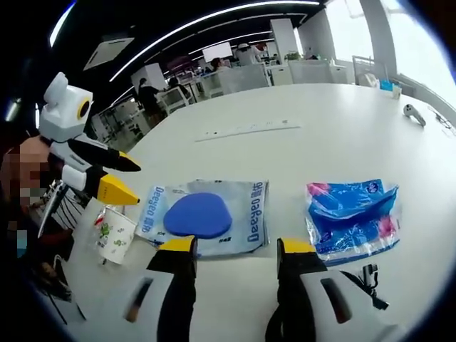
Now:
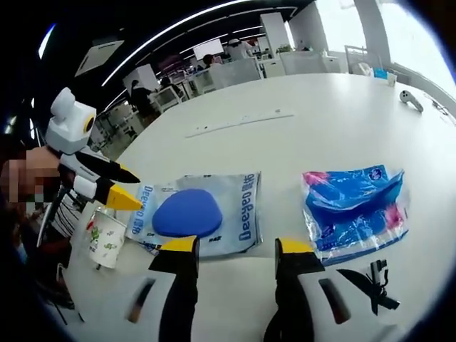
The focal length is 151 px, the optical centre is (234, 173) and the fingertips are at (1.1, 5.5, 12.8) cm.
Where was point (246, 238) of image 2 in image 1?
[255, 240]
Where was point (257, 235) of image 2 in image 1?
[265, 238]
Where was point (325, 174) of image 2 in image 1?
[326, 186]
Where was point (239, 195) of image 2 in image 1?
[248, 201]
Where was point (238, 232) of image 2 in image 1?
[247, 234]
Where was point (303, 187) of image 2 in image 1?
[307, 197]
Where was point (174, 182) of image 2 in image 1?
[185, 185]
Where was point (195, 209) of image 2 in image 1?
[206, 212]
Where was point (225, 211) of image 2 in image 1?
[234, 215]
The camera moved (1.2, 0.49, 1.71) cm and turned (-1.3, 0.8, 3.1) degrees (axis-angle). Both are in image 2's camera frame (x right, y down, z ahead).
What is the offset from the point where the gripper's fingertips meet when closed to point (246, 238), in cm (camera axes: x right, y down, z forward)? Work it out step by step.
Same point in image 1: (255, 240)
Lens distortion: small
With the camera's turn undone = (255, 240) rotated by (1.3, -0.8, -3.1) degrees = (256, 235)
Disparity in x = 256 − 246 = 10 px
Pixels from centre = 256 − 234 = 22 px
Depth = (focal length × move right − pixels from centre × move ahead) ÷ disparity = (151 × 1.2 − 22 × 1.71) ÷ 10 = (181.2 − 37.62) ÷ 10 = 143.58 ÷ 10 = 14.4 cm
Right of the camera ≈ 1.3 cm
Down from the camera ≈ 6.6 cm
Offset = (right, down, depth) − fingertips = (1.3, 6.6, 14.4) − (1.1, 5.5, 12.8) = (0.2, 1.1, 1.6) cm
Would closing now pinch that exact spot? no
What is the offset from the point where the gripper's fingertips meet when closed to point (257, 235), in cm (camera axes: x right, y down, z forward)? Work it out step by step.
Same point in image 1: (265, 238)
Lens distortion: small
With the camera's turn undone = (265, 238) rotated by (1.3, -0.8, -3.1) degrees = (266, 232)
Disparity in x = 266 − 257 = 9 px, too small to triangulate
Depth ≈ 12.8 cm
Right of the camera ≈ 2.1 cm
Down from the camera ≈ 5.7 cm
Offset = (right, down, depth) − fingertips = (2.1, 5.7, 12.8) − (1.1, 5.5, 12.8) = (1.0, 0.2, 0.0) cm
Would closing now pinch that exact spot? yes
